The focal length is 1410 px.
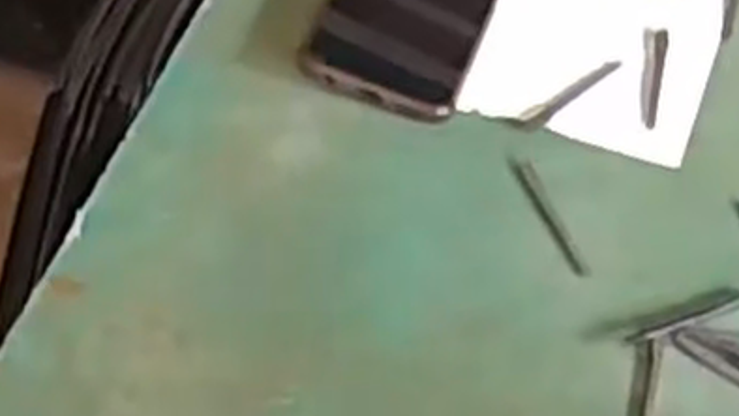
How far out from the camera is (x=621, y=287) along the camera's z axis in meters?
0.593

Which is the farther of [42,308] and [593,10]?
[593,10]

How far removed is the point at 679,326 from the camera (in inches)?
22.87

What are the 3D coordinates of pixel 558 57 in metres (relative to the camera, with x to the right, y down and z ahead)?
(0.089, -0.072, 0.681)

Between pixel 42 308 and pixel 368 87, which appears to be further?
pixel 368 87

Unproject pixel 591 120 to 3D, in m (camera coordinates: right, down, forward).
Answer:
(0.101, -0.040, 0.657)

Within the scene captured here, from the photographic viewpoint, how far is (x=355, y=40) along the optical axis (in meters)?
0.667

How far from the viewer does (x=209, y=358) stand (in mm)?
559

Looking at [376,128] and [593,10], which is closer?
[376,128]

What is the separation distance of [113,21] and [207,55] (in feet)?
0.187

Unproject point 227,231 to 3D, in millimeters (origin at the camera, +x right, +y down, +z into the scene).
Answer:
(-61, 10, 601)

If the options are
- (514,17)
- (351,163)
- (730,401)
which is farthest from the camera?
(514,17)

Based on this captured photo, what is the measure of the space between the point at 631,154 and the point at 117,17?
0.254m

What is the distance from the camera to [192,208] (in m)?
0.607

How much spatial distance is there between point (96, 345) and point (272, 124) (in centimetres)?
13.8

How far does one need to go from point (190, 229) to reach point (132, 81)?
0.298 feet

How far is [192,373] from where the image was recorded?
552 mm

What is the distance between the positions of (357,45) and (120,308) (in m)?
0.179

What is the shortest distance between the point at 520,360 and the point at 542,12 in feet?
0.679

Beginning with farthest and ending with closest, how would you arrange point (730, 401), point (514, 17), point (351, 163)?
point (514, 17)
point (351, 163)
point (730, 401)

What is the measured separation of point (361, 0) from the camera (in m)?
0.685

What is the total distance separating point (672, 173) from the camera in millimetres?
642

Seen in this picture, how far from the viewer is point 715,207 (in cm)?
62.9
